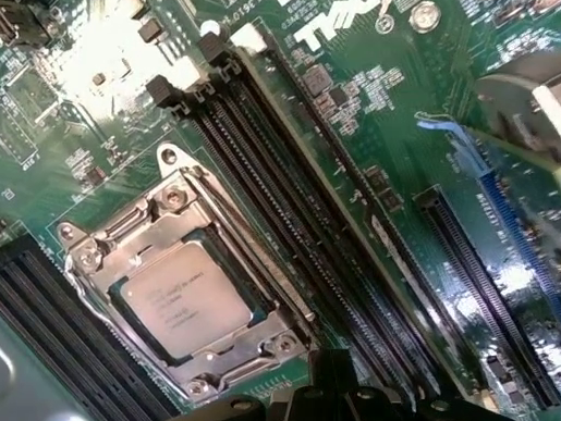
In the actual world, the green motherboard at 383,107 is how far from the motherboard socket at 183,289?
about 9.6 centimeters
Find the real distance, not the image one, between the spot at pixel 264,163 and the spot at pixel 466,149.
about 6.2 centimeters
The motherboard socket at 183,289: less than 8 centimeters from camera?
no
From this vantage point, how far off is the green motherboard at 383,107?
about 13.5 centimeters
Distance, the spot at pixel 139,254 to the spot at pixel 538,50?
about 14.6 centimeters
